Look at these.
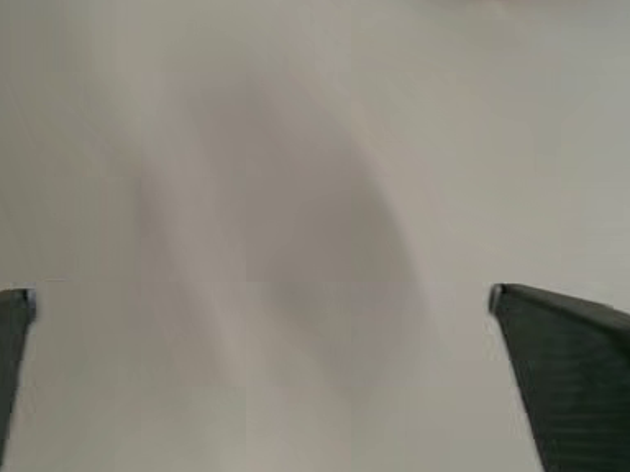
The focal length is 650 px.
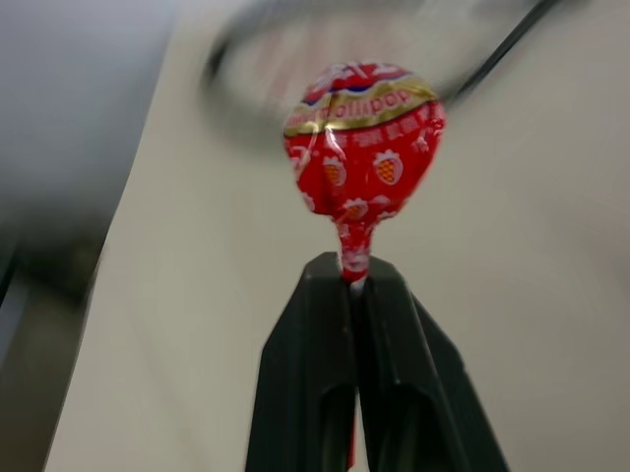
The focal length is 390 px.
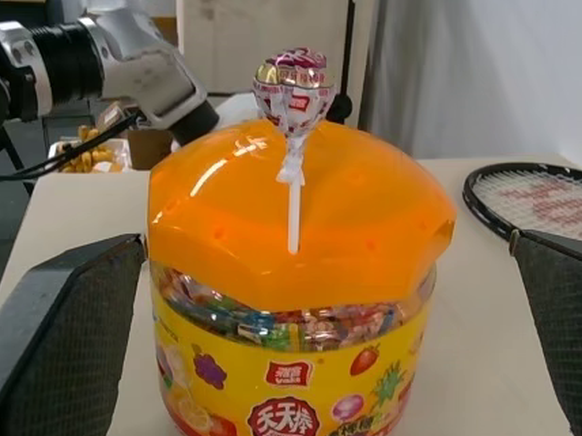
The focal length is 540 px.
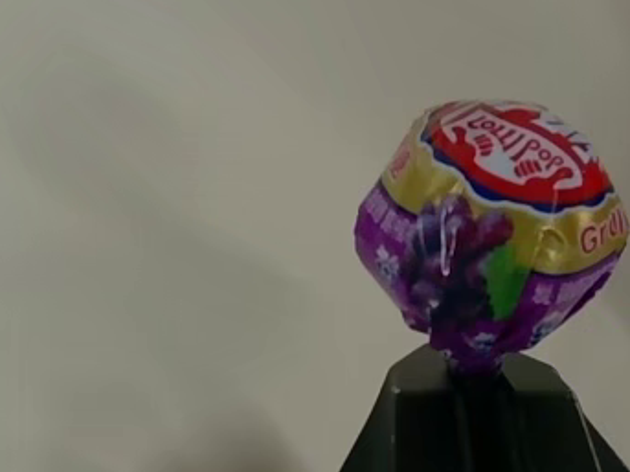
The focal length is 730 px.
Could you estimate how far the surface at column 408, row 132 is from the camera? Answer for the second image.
7.2 cm.
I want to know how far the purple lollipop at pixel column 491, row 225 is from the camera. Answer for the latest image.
7.2 cm.
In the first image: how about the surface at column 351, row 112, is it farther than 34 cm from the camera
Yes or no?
No.
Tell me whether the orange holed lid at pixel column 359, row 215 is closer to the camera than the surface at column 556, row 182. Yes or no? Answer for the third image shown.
Yes.
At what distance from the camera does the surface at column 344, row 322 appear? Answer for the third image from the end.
6.8 cm.
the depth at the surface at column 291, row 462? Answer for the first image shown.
12.4 cm.
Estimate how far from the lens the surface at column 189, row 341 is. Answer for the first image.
13.0 cm.
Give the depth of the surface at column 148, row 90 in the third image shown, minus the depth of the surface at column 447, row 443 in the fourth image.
36.7 cm.
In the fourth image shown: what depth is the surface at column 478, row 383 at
8.2 cm.
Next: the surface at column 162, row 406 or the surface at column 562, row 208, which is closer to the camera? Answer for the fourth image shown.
The surface at column 562, row 208.
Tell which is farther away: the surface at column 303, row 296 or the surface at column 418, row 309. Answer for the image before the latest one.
The surface at column 418, row 309.
